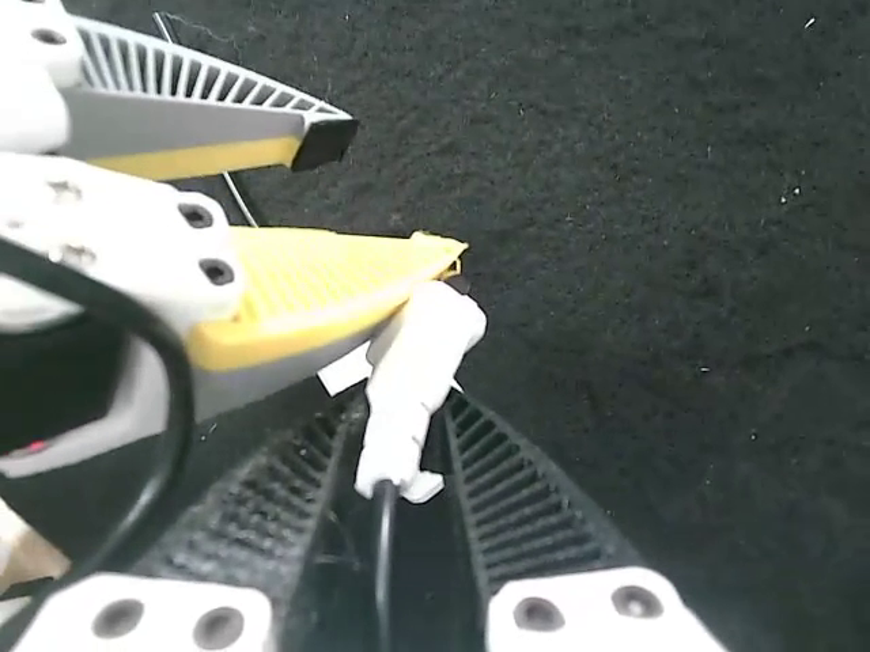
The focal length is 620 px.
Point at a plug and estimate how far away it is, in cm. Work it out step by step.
Position in the image: (419, 356)
Opposite edges: (385, 478), (444, 283)
Size in the image = √((444 - 385)² + (478 - 283)²) = 204 px
Physical size ≈ 3.8 cm
Depth = focal length × physical size / size in the image = 620 × 3.8 / 204 = 11.5 cm
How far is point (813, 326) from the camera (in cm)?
18.2
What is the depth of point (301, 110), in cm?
12.9
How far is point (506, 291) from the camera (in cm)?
19.4
